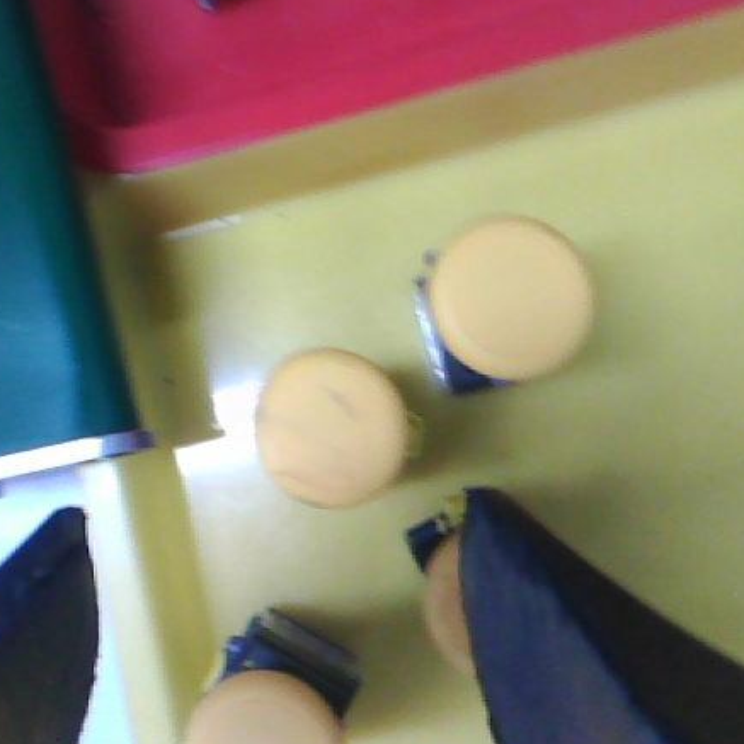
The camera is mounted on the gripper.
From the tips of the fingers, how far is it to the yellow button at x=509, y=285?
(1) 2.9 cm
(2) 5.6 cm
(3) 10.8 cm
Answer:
3
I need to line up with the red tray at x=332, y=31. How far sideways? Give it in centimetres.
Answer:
1.7 cm to the right.
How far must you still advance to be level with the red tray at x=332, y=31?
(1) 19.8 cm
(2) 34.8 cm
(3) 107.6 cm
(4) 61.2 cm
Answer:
1
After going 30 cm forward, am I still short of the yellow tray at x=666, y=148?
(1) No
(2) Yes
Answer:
1
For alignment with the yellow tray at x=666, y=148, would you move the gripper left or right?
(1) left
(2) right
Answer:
2
